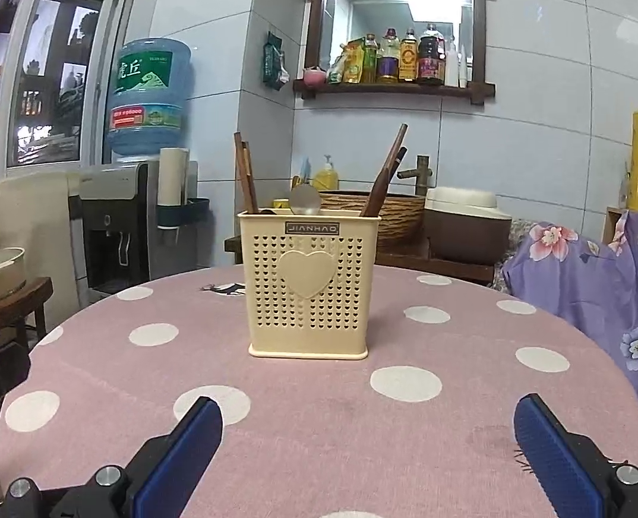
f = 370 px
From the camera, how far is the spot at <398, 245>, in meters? 1.035 m.
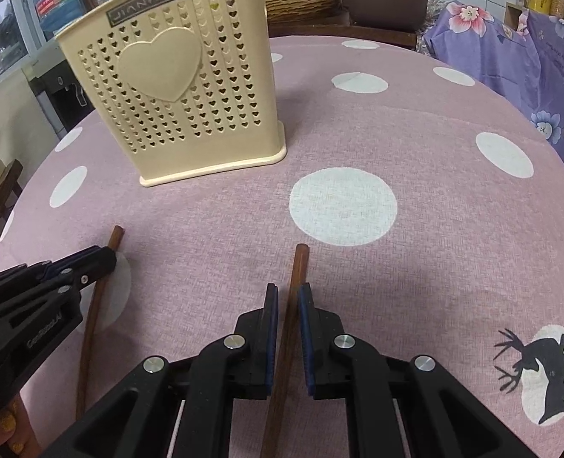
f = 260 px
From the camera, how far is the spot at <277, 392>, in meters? 0.105 m.
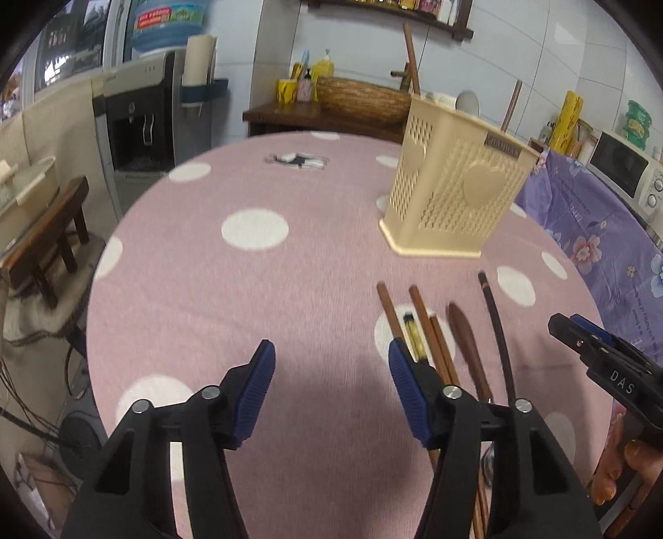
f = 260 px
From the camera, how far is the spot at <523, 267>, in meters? 0.293 m.
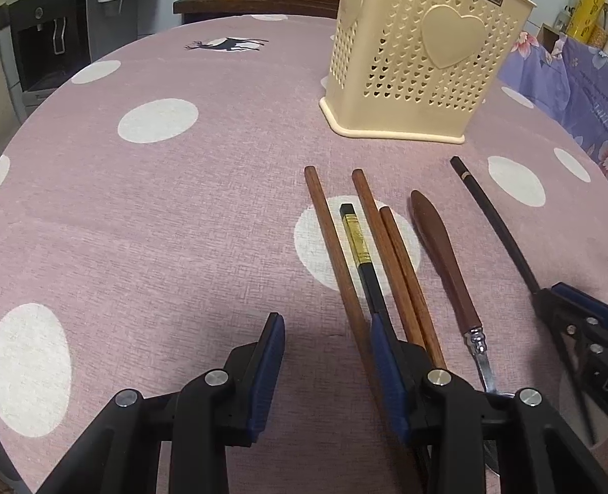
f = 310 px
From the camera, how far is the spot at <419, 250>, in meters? 0.166 m.
